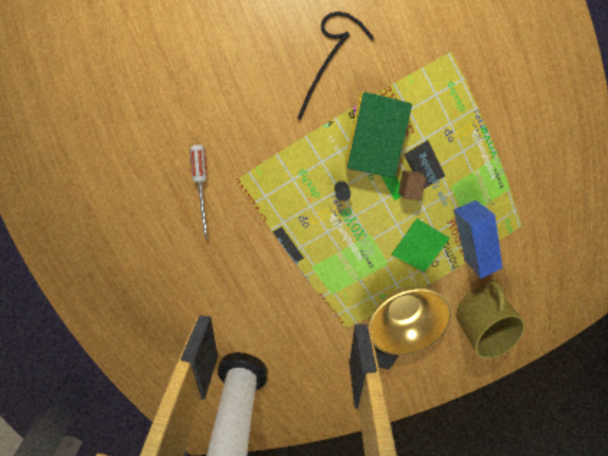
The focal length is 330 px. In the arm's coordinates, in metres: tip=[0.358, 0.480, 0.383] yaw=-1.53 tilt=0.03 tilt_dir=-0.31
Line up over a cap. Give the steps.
Cap: at (342, 191)
Spot straight below the gripper: (300, 176)
Offset right in the image: about 0.053 m
Offset up in the image: about -0.009 m
Image right, in the arm's axes = (cos(yaw), sin(yaw)) = (cos(-1.53), sin(-1.53)) = (0.041, -0.999)
Image up, in the arm's axes = (-sin(yaw), cos(yaw)) = (0.999, 0.041)
Move = offset right * image right + offset up * image up = 0.053 * (0.041, -0.999) + (-0.009) * (0.999, 0.041) = (-0.007, -0.053) m
New position = tip + move = (0.358, 0.480) + (-0.007, -0.053) = (0.351, 0.427) m
Distance to move = sqrt((-0.007)^2 + (-0.053)^2) = 0.053 m
Lined up before the move (within 0.02 m)? 0.053 >= 0.02, so no
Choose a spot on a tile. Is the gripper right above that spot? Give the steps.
Tile: at (419, 246)
Spot straight below the gripper: (300, 176)
Offset right in the image: about 0.175 m
Offset up in the image: about -0.094 m
Image right, in the arm's axes = (cos(yaw), sin(yaw)) = (cos(-1.53), sin(-1.53)) = (0.041, -0.999)
Image up, in the arm's axes = (-sin(yaw), cos(yaw)) = (0.999, 0.041)
Move = offset right * image right + offset up * image up = 0.175 * (0.041, -0.999) + (-0.094) * (0.999, 0.041) = (-0.087, -0.179) m
New position = tip + move = (0.358, 0.480) + (-0.087, -0.179) = (0.271, 0.301) m
Distance to move = sqrt((-0.087)^2 + (-0.179)^2) = 0.199 m
Lined up (within 0.02 m)? 0.199 >= 0.02, so no
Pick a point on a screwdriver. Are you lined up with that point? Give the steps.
Screwdriver: at (199, 176)
Spot straight below the gripper: (300, 176)
Offset right in the image: about -0.130 m
Offset up in the image: about 0.000 m
Image right, in the arm's axes = (cos(yaw), sin(yaw)) = (cos(-1.53), sin(-1.53)) = (0.041, -0.999)
Image up, in the arm's axes = (-sin(yaw), cos(yaw)) = (0.999, 0.041)
Move = offset right * image right + offset up * image up = -0.130 * (0.041, -0.999) + 0.000 * (0.999, 0.041) = (-0.005, 0.130) m
New position = tip + move = (0.358, 0.480) + (-0.005, 0.130) = (0.353, 0.610) m
Distance to move = sqrt((-0.005)^2 + 0.130^2) = 0.130 m
Lined up (within 0.02 m)? 0.130 >= 0.02, so no
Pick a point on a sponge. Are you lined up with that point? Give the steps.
Sponge: at (378, 134)
Spot straight below the gripper: (300, 176)
Offset right in the image: about 0.091 m
Offset up in the image: about 0.063 m
Image right, in the arm's axes = (cos(yaw), sin(yaw)) = (cos(-1.53), sin(-1.53)) = (0.041, -0.999)
Image up, in the arm's axes = (-sin(yaw), cos(yaw)) = (0.999, 0.041)
Move = offset right * image right + offset up * image up = 0.091 * (0.041, -0.999) + 0.063 * (0.999, 0.041) = (0.067, -0.088) m
New position = tip + move = (0.358, 0.480) + (0.067, -0.088) = (0.425, 0.392) m
Distance to move = sqrt(0.067^2 + (-0.088)^2) = 0.111 m
Lined up (within 0.02 m)? 0.111 >= 0.02, so no
